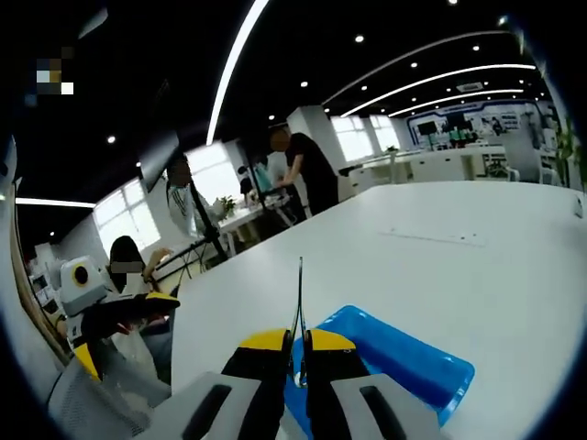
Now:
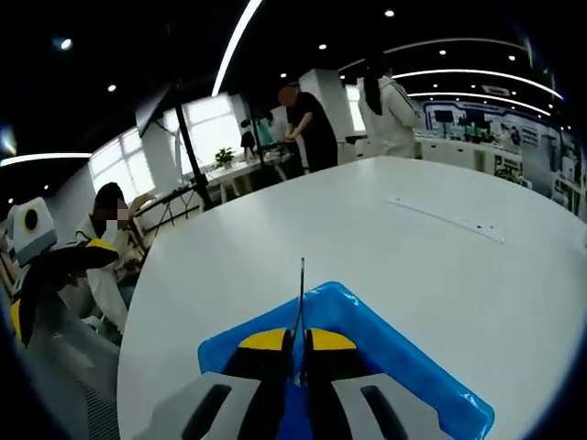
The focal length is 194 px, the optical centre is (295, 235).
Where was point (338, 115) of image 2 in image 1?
[329, 149]
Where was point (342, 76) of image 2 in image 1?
[326, 109]
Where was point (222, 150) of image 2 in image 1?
[223, 198]
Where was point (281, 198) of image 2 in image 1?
[291, 244]
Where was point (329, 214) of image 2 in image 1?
[337, 254]
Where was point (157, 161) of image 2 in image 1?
[161, 212]
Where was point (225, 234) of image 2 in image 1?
[249, 281]
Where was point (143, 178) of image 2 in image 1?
[148, 229]
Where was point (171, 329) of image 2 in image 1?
[221, 363]
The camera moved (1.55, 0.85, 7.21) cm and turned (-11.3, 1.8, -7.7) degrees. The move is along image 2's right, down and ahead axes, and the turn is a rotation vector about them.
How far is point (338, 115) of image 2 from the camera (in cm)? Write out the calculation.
In image 1: (329, 149)
Lens distortion: too large to triangulate
Depth: about 342.4 cm
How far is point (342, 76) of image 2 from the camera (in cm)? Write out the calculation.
In image 1: (326, 109)
Lens distortion: too large to triangulate
Depth: about 341.3 cm
